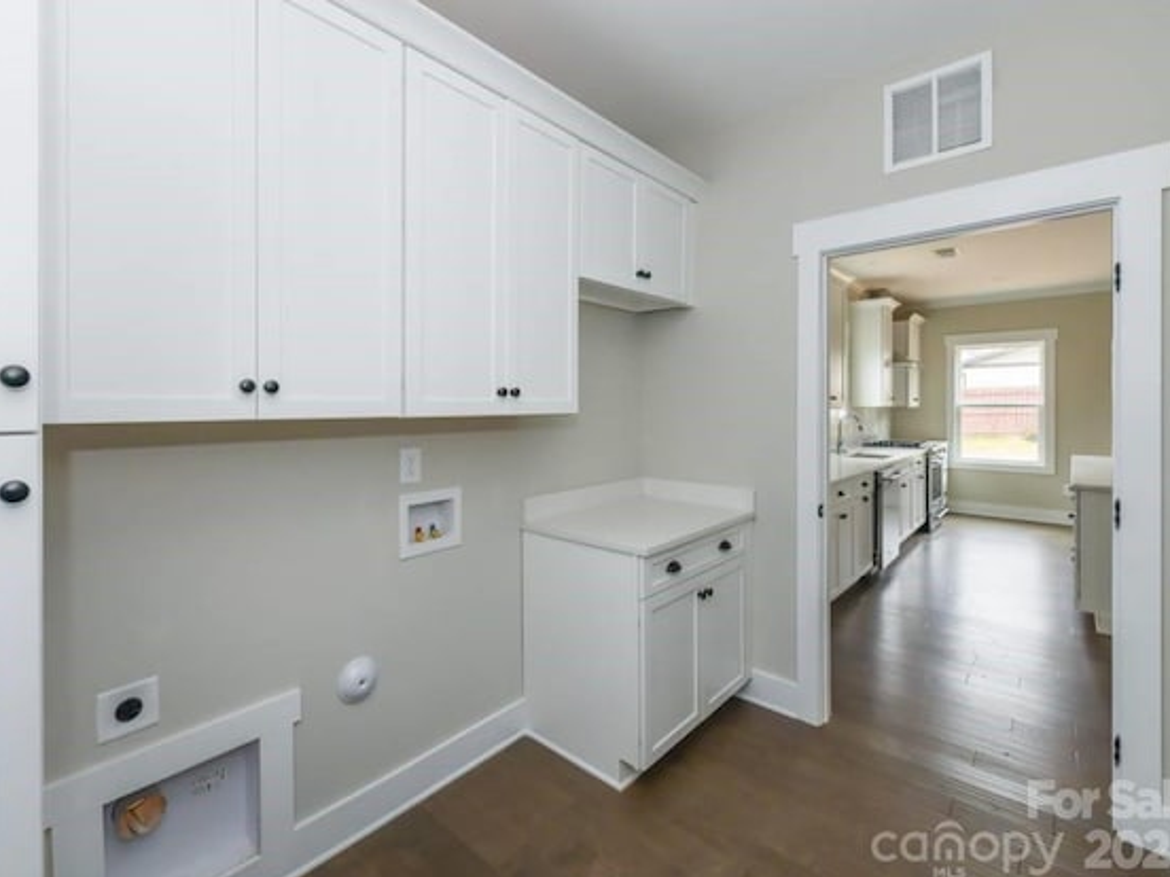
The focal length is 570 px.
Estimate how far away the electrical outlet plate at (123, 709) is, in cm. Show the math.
Opposite edges: (95, 720), (159, 698)
Real span: about 16.1 cm
Span in pixels = sqrt((159 - 95)^2 + (720 - 698)^2) = 68 px
Distance from the camera = focal length * real span / span in pixels = 570 * 16.1 / 68 = 135.0 cm
